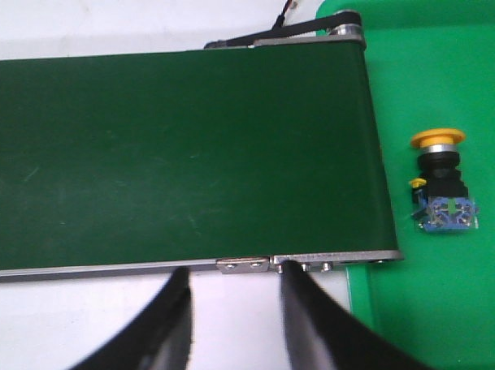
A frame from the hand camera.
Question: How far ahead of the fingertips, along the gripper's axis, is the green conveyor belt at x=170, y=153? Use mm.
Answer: Around 154 millimeters to go.

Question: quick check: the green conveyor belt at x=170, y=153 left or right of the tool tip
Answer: I'd say left.

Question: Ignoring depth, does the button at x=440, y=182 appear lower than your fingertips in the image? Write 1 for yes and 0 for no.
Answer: 0.

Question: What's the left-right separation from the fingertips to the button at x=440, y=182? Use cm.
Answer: It comes to 14.6 centimeters right.

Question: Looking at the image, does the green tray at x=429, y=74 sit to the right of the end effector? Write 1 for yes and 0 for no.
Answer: 1

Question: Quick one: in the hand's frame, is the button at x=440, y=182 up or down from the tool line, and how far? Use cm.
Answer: The gripper should go 2.9 centimeters down.

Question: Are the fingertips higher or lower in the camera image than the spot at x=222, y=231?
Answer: The fingertips are lower in the camera image.

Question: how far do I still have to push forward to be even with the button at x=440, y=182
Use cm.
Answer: Something like 17.7 centimeters.

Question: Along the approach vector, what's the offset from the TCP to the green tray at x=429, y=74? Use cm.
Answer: The green tray at x=429, y=74 is 26.8 centimeters ahead.

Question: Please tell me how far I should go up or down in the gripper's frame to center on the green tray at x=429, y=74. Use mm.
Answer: Move 38 millimeters up.

